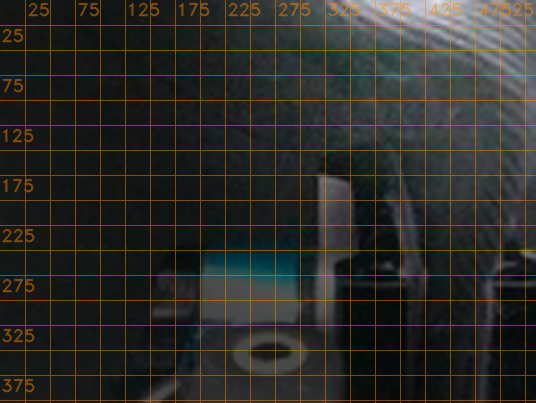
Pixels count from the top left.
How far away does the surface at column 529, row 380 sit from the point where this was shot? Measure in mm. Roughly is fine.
84

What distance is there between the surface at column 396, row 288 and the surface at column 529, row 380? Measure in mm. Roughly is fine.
17

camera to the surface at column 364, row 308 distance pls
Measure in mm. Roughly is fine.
81

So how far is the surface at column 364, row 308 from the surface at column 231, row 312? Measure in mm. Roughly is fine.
13

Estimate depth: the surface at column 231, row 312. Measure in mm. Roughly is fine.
85

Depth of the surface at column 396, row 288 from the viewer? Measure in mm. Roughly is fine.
80

